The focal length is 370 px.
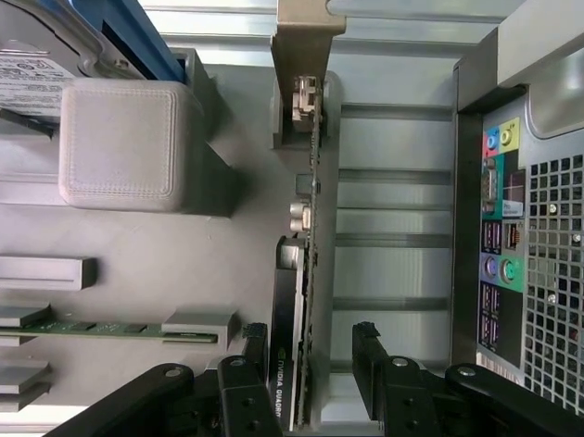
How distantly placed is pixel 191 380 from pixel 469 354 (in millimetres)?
176

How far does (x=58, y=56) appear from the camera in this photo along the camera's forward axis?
115mm

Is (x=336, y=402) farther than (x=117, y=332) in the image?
Yes

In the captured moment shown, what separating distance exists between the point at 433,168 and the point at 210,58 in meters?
0.15

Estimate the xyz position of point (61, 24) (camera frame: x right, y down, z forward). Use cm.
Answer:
(-6.1, -5.2, 9.7)

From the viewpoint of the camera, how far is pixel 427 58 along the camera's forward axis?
0.23 m

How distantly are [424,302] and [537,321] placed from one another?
70 mm

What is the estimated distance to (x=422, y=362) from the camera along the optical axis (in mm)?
226

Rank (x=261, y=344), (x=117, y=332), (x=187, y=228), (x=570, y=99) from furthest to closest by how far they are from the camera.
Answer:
(x=187, y=228), (x=117, y=332), (x=570, y=99), (x=261, y=344)

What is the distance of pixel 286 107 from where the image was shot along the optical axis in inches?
7.10

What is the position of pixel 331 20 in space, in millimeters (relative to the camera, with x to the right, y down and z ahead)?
(11, -53, 98)

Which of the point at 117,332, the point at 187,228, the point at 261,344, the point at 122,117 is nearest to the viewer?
the point at 122,117

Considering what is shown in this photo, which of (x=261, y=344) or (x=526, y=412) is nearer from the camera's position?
(x=526, y=412)

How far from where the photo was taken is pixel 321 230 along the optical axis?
0.22 metres

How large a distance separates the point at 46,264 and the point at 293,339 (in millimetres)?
154

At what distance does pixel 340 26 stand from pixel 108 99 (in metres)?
0.06

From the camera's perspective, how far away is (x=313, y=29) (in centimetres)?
10.0

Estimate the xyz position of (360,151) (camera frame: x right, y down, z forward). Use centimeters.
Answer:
(4.2, -4.1, 22.6)

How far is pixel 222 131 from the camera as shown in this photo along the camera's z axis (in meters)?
0.22

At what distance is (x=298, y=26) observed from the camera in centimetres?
9.9

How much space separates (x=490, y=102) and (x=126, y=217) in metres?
0.21

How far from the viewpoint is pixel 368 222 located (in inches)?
8.91

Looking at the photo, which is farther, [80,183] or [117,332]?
[117,332]
